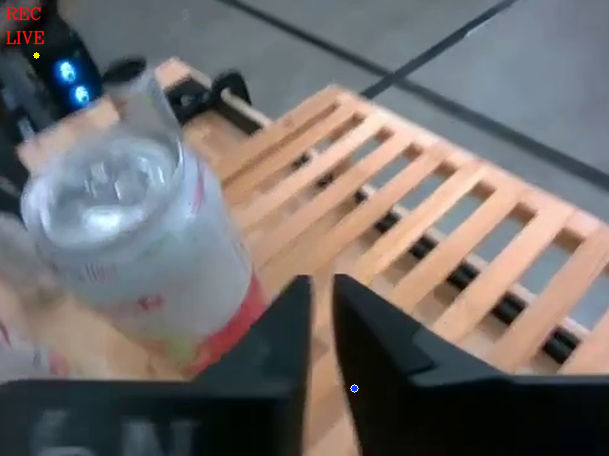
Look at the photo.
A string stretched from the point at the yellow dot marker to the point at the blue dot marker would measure 2054 mm.
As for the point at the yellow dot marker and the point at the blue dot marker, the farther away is the point at the yellow dot marker.
